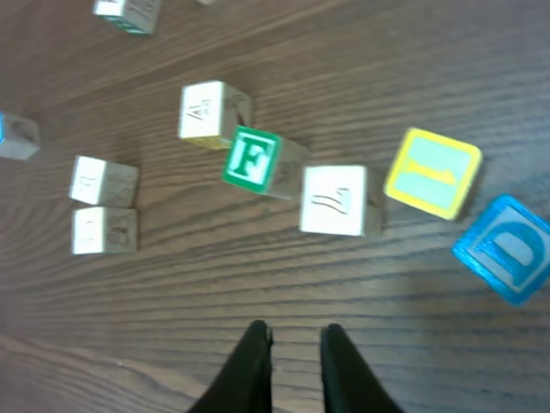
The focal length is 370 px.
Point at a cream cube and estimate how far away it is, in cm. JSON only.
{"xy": [215, 104], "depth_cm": 20.3}
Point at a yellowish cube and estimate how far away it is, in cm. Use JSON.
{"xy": [438, 161], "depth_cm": 14.4}
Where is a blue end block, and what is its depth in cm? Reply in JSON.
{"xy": [511, 247], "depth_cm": 13.1}
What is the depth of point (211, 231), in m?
0.236
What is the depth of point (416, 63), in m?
0.184
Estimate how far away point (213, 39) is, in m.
0.252
